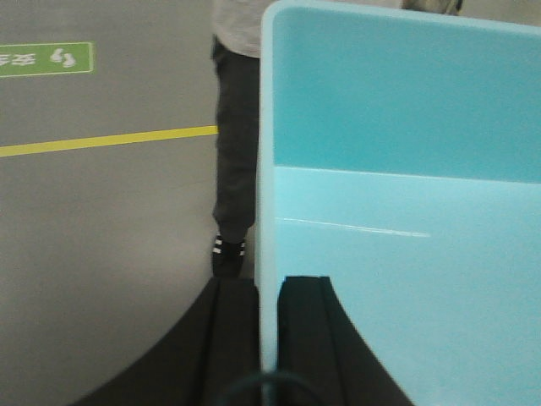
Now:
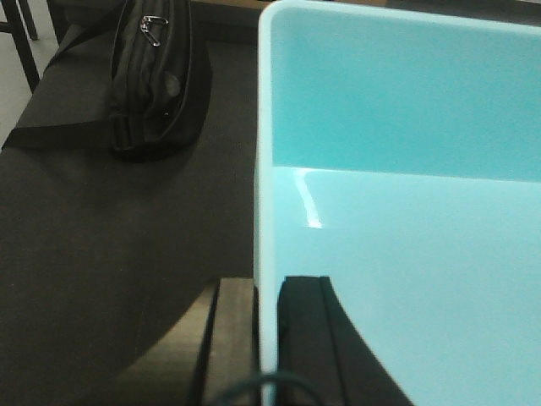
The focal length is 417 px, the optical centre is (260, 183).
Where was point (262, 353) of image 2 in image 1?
moved
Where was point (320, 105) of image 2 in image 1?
[322, 116]
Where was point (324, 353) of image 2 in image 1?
on the gripper
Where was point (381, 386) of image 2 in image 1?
on the gripper
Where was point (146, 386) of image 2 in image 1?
on the gripper
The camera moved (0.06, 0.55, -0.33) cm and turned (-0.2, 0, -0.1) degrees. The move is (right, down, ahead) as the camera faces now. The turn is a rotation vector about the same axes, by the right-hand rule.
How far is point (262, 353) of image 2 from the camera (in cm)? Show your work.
In image 1: it moved, so can't triangulate
Depth ≈ 8.2 cm
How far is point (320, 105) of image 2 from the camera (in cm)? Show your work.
In image 1: (322, 116)
Lens distortion: small
Corrected for the turn = (322, 116) rotated by (0.2, 0, 0.1) degrees = (322, 115)
Shift in y = 115 − 105 = 10 px
Pixels from centre = 115 − 183 = -68 px
Depth = (focal length × move down − pixels from centre × move ahead) / shift = (417 × 0.55 − (-68) × (-0.33)) / 10 = (229.35 − 22.44) / 10 = 206.91 / 10 = 20.7 cm
